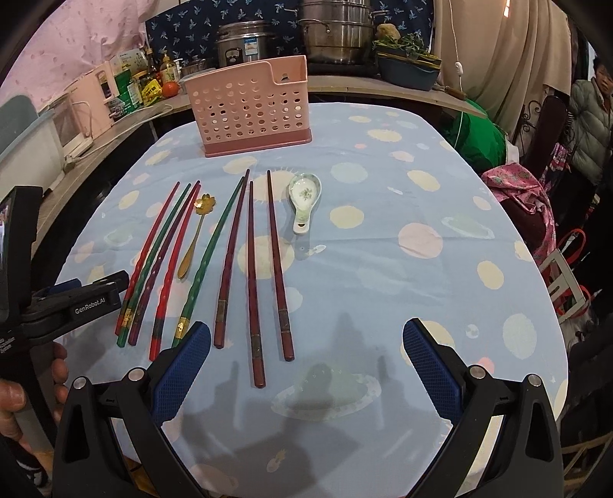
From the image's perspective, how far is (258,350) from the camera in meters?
0.16

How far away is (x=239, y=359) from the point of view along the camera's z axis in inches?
6.34

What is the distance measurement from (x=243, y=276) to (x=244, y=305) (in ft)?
0.10

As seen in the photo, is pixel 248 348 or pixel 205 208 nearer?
pixel 248 348

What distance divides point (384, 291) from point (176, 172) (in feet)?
1.19

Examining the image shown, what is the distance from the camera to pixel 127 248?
0.24 meters

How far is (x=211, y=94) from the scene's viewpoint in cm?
26.9

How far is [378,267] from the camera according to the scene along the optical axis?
0.667 ft

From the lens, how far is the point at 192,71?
2.443ft

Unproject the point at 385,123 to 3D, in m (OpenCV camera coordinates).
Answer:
(0.160, -0.276, 0.415)

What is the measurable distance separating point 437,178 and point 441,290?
18.6 cm

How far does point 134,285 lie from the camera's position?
203 millimetres

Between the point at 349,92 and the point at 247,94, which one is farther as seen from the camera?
the point at 349,92

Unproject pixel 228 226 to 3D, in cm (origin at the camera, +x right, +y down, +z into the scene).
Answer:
(-8.6, -3.3, 24.6)

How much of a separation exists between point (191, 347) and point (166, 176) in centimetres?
35.6

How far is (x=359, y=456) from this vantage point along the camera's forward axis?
0.11 meters

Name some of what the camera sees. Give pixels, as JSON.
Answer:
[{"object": "pale padded jacket", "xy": [590, 115]}]

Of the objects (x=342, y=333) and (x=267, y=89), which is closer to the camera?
(x=342, y=333)
